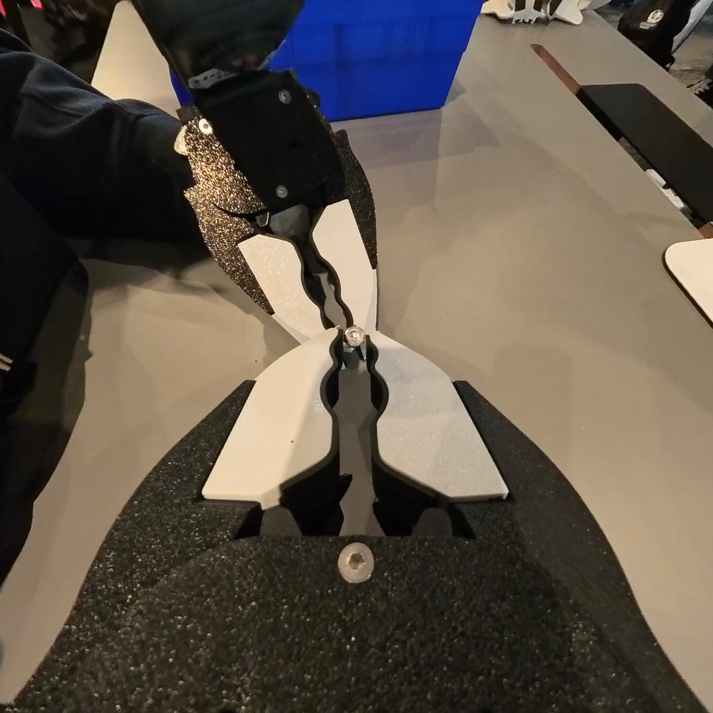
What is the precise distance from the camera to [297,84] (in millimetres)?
145

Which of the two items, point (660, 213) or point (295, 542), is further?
point (660, 213)

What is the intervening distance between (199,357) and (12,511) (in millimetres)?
121

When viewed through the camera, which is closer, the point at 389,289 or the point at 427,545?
the point at 427,545

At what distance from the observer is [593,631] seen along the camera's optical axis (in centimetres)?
4.1

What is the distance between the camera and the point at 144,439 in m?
0.18

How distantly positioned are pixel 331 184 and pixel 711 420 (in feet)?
0.97

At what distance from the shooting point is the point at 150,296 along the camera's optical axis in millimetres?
223

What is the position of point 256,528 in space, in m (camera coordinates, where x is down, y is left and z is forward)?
(0.035, 0.020, 0.061)

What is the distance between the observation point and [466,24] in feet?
0.93

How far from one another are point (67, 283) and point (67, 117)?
0.358ft

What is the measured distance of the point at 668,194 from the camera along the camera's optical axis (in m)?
0.32

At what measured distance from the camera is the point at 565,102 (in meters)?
0.38

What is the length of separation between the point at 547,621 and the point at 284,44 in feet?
1.26

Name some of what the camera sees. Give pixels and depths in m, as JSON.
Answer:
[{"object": "white board", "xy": [690, 274], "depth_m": 0.260}, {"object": "nut", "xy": [354, 335], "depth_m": 0.141}, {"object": "dark sleeve", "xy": [77, 162], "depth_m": 0.201}, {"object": "blue bin", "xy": [378, 58], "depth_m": 0.287}, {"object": "black mat", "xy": [648, 142], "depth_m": 0.351}]

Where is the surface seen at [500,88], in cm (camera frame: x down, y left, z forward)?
(-34.7, -18.6, 38.7)

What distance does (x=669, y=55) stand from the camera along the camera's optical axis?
1.66m

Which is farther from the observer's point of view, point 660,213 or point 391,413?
point 660,213
